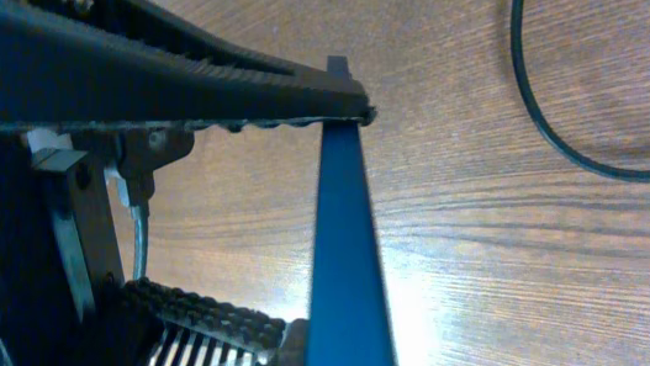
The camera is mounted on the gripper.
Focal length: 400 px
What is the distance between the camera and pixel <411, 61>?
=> 21.7 cm
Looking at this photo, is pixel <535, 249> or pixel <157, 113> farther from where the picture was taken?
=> pixel <535, 249>
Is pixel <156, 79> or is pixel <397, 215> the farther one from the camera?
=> pixel <397, 215>
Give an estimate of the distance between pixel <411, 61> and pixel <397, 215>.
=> 8.9 cm
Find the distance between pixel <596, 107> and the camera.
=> 16.3 cm
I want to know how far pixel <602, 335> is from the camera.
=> 17.6 cm
